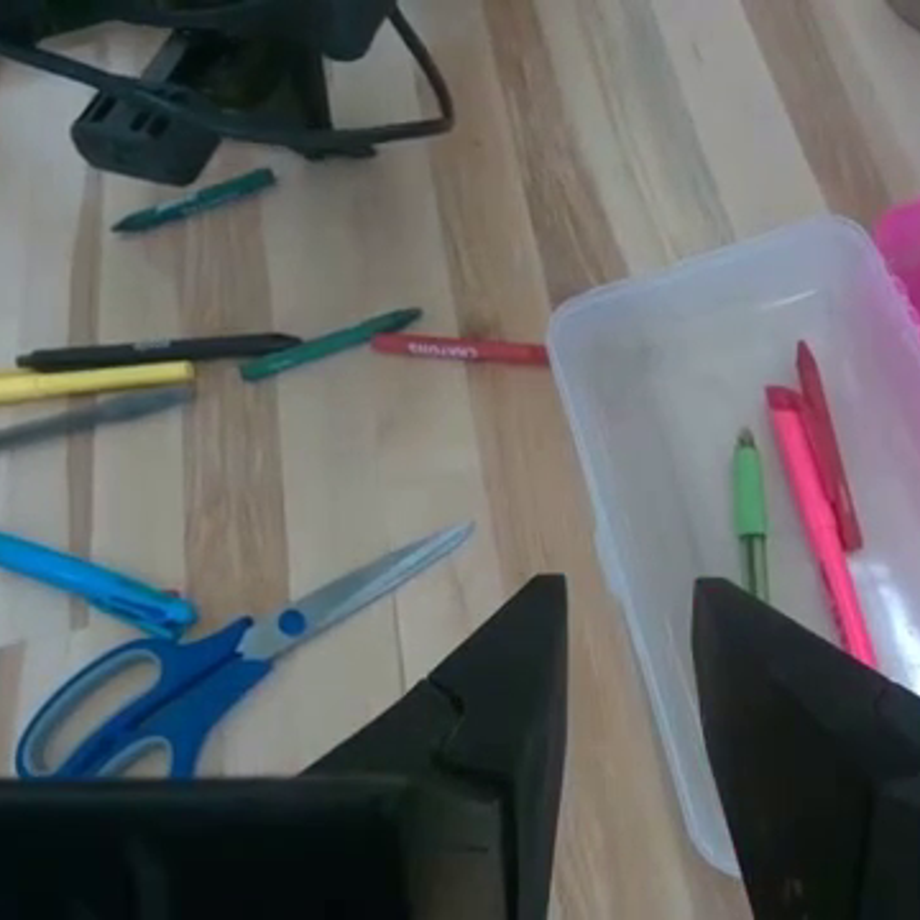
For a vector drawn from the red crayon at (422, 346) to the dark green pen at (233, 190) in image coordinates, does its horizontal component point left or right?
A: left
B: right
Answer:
A
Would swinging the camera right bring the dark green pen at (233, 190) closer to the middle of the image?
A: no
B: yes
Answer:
A
